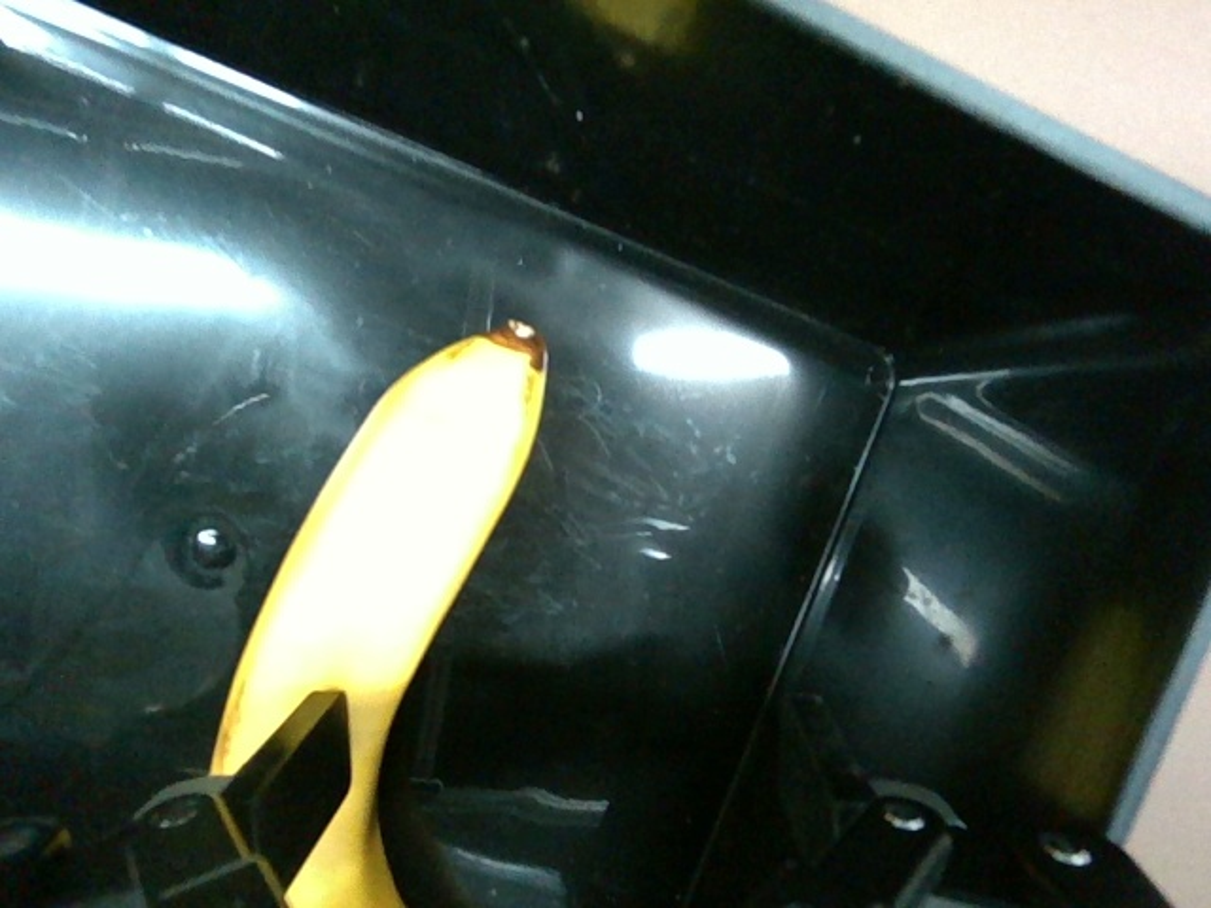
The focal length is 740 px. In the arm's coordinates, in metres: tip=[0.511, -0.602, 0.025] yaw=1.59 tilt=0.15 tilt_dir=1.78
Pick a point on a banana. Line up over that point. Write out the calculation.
Banana: at (405, 511)
Going straight down, the gripper lands at: (556, 692)
Error right in the picture ≈ -0.032 m
Error up in the picture ≈ 0.054 m
Picture right, in the arm's axes = (cos(yaw), sin(yaw)) = (cos(1.59), sin(1.59)) = (-0.019, 1.000)
Picture up, in the arm's axes = (-sin(yaw), cos(yaw)) = (-1.000, -0.019)
Move = error right × picture right + error up × picture up = -0.032 × (-0.019, 1.000) + 0.054 × (-1.000, -0.019) = (-0.053, -0.033) m
Goal = tip + move = (0.511, -0.602) + (-0.053, -0.033) = (0.458, -0.635) m
Length of the move = √((-0.053)² + (-0.033)²) = 0.062 m
Lined up to begin with (within 0.02 m)? 0.062 ≥ 0.02, so no
